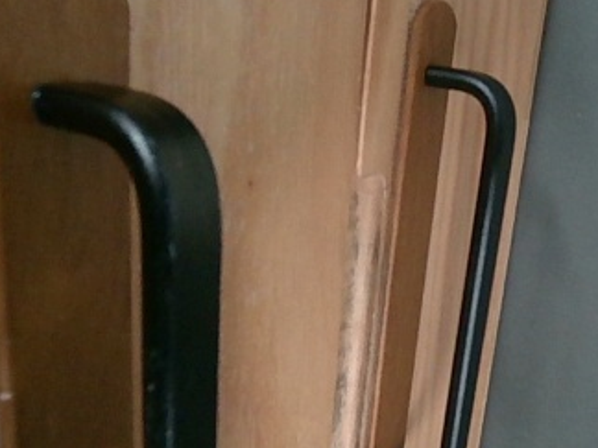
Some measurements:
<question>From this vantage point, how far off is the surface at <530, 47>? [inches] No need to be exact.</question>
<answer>Roughly 13in.</answer>
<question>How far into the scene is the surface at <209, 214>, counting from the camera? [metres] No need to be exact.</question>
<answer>Roughly 0.12m.</answer>
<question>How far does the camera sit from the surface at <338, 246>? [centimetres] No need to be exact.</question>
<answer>Roughly 23cm.</answer>
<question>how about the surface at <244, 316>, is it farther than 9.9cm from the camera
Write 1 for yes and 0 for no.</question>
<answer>1</answer>
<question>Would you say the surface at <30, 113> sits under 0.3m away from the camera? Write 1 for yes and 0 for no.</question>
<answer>1</answer>
